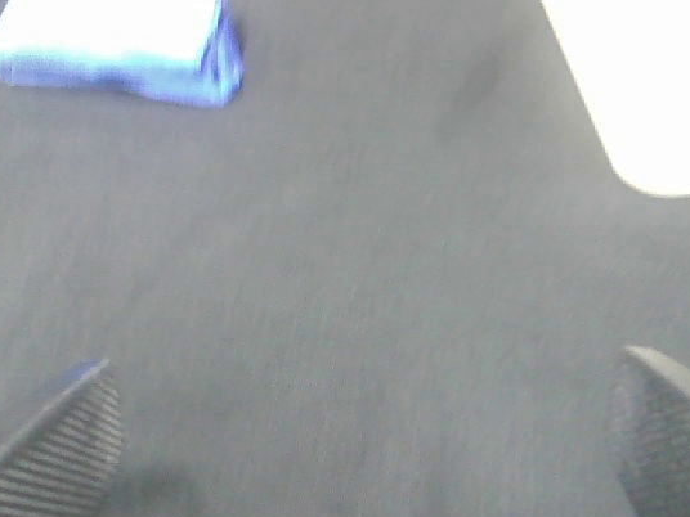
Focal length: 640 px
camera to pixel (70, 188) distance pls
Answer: Looks like 0.438 m.
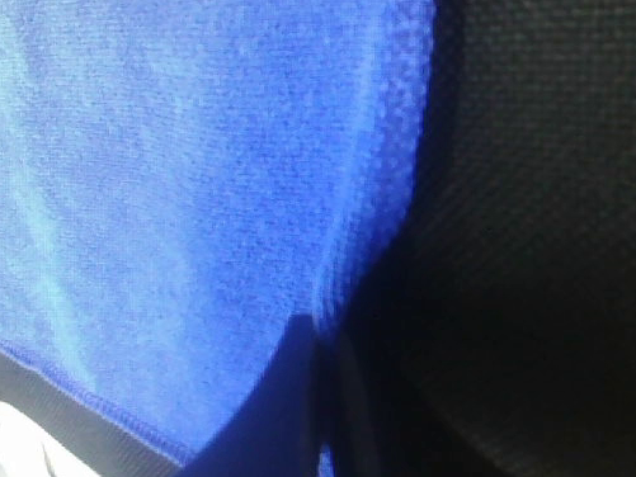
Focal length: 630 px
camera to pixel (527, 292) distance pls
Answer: Looks like 0.098 m.
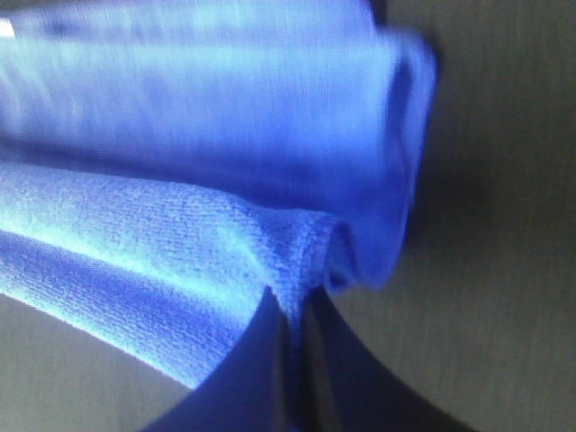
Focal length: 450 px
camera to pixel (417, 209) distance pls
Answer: Looks like 0.176 m.
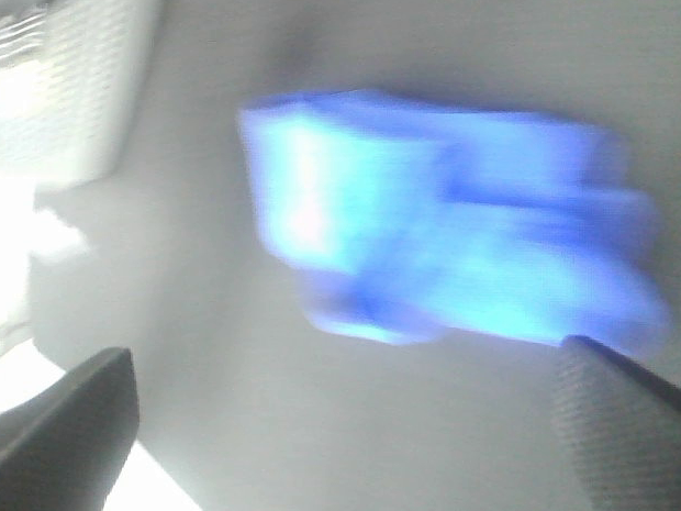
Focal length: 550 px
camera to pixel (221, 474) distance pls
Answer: Looks like 0.443 m.
